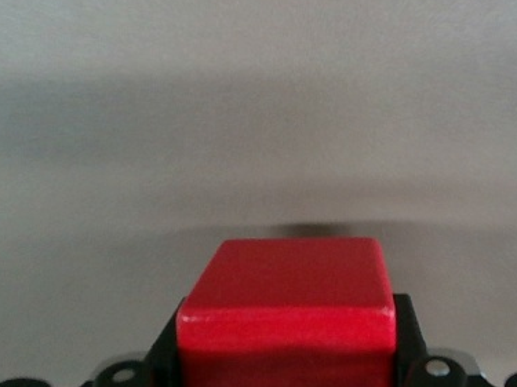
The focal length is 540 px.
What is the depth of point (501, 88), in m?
0.179
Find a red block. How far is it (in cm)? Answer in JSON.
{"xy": [286, 324], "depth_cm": 11.9}
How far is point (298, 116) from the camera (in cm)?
18.1
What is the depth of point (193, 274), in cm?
19.1
